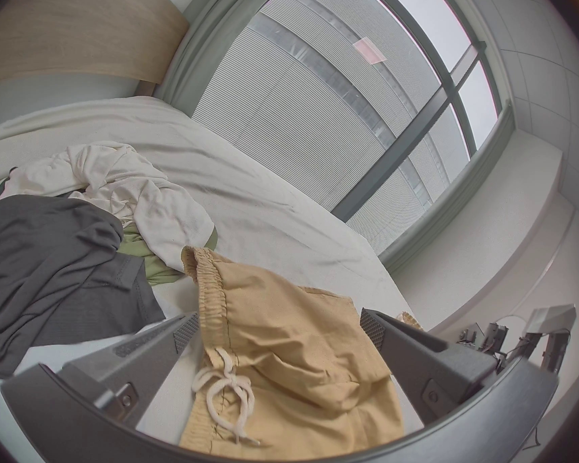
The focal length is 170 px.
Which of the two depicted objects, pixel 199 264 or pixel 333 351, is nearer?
pixel 199 264

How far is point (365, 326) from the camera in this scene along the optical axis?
3.62 inches

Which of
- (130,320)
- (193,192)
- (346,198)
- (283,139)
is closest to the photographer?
(130,320)

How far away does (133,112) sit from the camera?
0.39 metres

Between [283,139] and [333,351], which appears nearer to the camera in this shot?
[333,351]

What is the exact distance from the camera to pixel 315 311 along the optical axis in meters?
0.27

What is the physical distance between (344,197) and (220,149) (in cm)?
107.0

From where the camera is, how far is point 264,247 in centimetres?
40.7

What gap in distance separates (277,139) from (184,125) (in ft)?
2.00

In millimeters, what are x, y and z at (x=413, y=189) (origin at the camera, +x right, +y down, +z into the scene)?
(1108, -365, 1351)

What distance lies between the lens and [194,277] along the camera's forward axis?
188 mm

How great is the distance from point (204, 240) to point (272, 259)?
6.70 inches

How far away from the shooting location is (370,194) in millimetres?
1315

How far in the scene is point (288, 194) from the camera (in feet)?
2.90

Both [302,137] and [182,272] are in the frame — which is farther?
[302,137]

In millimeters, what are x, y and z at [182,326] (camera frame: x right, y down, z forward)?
(-48, 44, 65)

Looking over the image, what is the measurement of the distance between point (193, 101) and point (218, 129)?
23.7 centimetres

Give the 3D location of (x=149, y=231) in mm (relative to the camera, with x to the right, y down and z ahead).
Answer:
(-191, 2, 196)

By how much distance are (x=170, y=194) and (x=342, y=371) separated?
1.324 ft

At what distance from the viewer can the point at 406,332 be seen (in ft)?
0.21

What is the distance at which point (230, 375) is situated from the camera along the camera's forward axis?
0.15 meters

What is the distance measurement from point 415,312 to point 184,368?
2052 mm

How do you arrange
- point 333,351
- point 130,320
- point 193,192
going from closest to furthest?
1. point 130,320
2. point 333,351
3. point 193,192
